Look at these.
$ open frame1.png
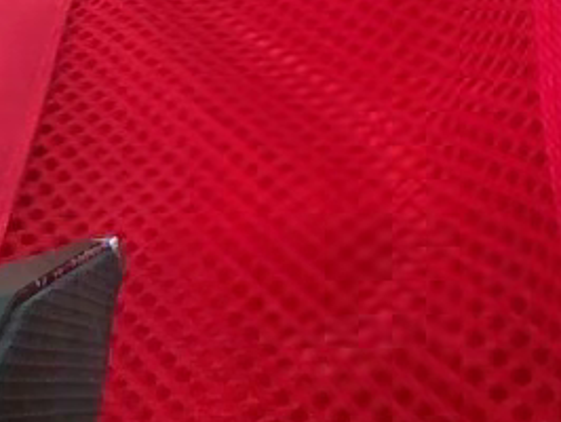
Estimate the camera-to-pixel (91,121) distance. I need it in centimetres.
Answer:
15.5 cm
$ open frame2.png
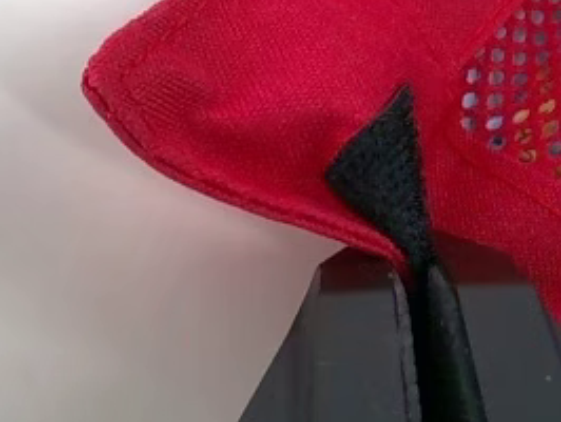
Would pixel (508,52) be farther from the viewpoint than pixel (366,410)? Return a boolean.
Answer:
true
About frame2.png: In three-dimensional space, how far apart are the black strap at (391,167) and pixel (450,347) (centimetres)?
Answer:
2.2 cm
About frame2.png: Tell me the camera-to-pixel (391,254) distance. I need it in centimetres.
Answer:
8.3 cm
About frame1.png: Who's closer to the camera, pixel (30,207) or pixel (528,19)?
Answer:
pixel (528,19)
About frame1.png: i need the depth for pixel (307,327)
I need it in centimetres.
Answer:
11.7 cm
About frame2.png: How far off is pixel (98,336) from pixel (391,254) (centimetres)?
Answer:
4.2 cm
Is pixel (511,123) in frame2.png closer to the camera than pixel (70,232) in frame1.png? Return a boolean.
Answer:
true
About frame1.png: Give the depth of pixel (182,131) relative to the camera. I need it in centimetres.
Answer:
14.4 cm
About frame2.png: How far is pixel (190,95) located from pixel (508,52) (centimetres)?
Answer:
4.8 cm
